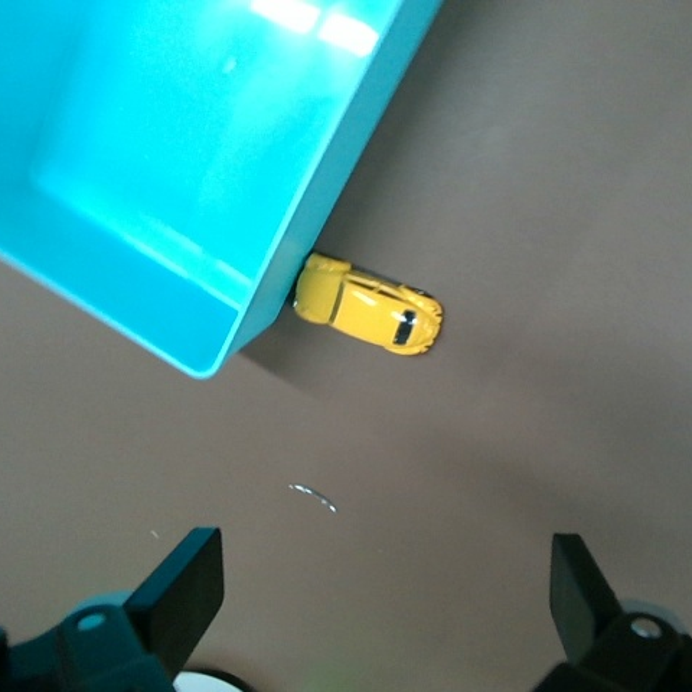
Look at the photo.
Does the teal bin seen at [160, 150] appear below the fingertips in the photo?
No.

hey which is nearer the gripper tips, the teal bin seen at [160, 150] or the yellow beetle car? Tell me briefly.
The yellow beetle car is nearest.

